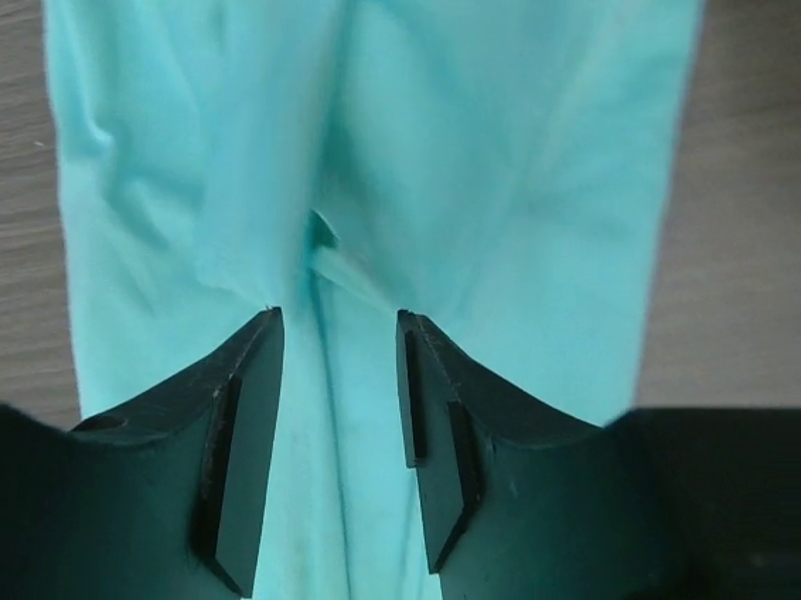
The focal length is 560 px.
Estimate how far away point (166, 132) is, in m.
0.228
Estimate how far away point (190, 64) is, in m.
0.223
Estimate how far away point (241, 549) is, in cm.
9.5
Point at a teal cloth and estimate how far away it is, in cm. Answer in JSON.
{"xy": [340, 122], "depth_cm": 22.1}
